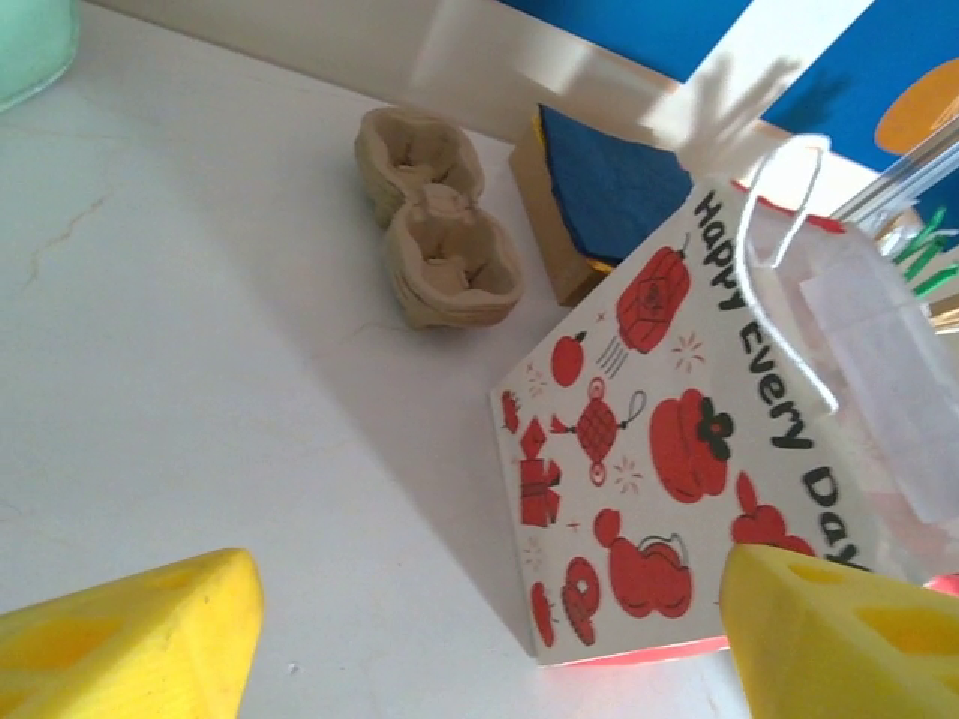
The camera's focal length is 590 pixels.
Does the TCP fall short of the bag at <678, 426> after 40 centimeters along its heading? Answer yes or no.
no
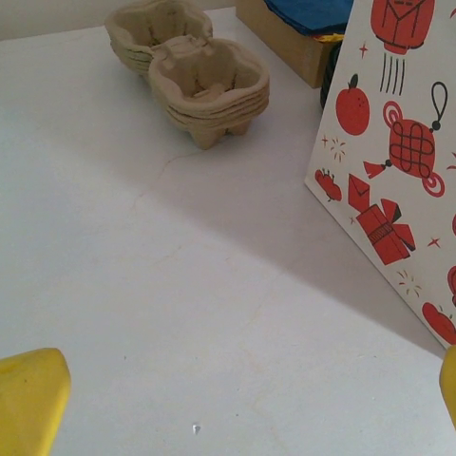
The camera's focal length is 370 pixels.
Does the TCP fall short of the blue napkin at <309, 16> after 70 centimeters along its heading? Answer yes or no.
no
